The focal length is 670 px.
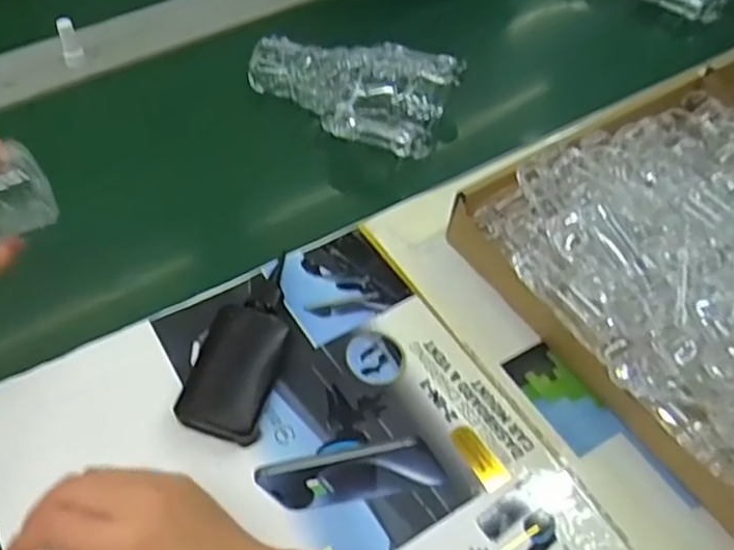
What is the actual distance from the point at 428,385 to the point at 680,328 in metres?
0.16

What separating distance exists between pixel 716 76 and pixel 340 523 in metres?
0.49

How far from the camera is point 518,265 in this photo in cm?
47.6

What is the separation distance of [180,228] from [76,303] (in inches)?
5.22

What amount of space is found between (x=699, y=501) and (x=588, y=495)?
2.44 inches

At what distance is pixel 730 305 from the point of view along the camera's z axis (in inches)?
17.87

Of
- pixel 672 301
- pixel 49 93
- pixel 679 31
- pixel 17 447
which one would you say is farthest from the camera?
pixel 679 31

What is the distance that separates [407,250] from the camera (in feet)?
1.79

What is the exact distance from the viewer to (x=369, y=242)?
0.55 metres

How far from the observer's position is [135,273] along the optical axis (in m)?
0.68

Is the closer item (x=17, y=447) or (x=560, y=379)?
(x=17, y=447)

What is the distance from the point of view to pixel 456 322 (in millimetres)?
515

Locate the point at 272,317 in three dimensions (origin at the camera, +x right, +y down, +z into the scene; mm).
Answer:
(-67, 30, 472)

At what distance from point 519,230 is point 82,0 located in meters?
0.83

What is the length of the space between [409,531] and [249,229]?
0.36 meters

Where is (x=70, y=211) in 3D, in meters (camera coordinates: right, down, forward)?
(-0.304, -0.065, 0.656)

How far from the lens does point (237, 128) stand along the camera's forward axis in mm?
659

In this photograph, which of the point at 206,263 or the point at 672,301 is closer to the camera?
the point at 672,301

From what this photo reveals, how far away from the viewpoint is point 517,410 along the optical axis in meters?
0.47

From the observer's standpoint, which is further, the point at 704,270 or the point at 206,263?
the point at 206,263

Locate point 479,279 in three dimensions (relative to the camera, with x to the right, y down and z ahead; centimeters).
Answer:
(8.5, 0.3, 54.3)

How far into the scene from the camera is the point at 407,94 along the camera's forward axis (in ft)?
1.92

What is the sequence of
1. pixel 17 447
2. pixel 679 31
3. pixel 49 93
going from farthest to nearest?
1. pixel 679 31
2. pixel 49 93
3. pixel 17 447
